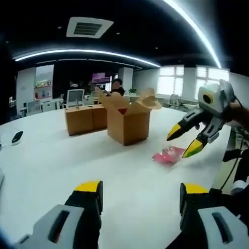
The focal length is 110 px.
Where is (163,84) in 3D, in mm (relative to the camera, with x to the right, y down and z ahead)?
(1877, -2029, 4931)

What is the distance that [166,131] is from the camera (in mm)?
403

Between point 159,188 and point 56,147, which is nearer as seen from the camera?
point 159,188

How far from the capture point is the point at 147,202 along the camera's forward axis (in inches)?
4.85

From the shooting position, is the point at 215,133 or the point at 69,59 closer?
the point at 215,133

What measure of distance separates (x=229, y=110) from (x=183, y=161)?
17.0 cm

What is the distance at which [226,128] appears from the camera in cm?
48.2

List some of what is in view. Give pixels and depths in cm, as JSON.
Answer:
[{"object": "table", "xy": [58, 161], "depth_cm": 20.7}]

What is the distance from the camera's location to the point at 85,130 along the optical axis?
0.376m

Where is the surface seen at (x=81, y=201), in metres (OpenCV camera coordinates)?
(-0.035, 0.057, 0.064)

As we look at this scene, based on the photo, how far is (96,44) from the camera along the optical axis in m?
2.796

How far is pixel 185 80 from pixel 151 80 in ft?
6.466

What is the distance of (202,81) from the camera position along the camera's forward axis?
3.400m

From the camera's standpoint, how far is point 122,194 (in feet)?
0.461

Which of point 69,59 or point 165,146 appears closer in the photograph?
point 165,146

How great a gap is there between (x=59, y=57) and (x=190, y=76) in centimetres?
556.1

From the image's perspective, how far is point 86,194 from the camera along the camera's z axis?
76 millimetres

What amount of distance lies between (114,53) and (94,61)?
161.5 centimetres
